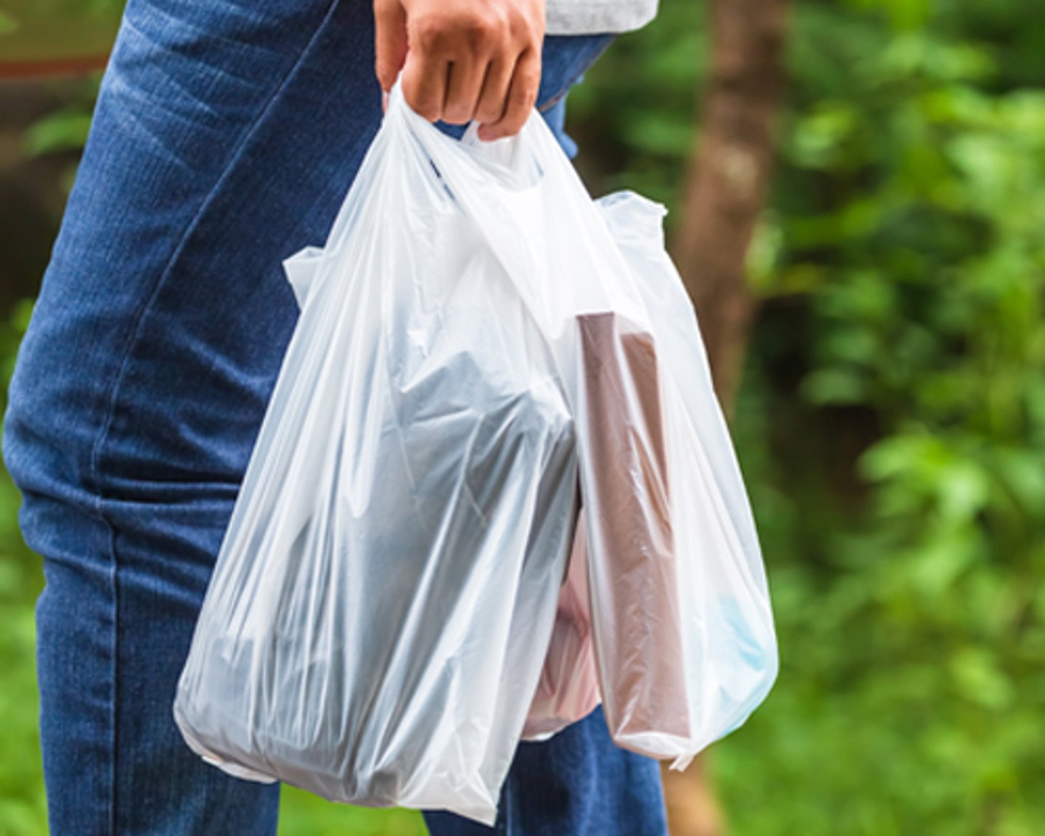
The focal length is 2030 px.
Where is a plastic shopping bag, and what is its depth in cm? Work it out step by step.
Location: (477, 496)
Endpoints: (415, 805), (546, 125)
Size in the image = sqrt((546 - 415)^2 + (805 - 125)^2) = 693 px
Real size: about 37.4 cm
Depth = focal length * real size / size in the image = 2030 * 37.4 / 693 = 109.6 cm
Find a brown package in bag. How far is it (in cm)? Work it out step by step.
Location: (631, 532)
Endpoints: (609, 313), (647, 733)
Size in the image = sqrt((647 - 609)^2 + (733 - 313)^2) = 422 px
Real size: about 22.7 cm
Depth = focal length * real size / size in the image = 2030 * 22.7 / 422 = 109.2 cm
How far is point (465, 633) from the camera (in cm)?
107.9
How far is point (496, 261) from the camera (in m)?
1.134
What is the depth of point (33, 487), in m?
1.162
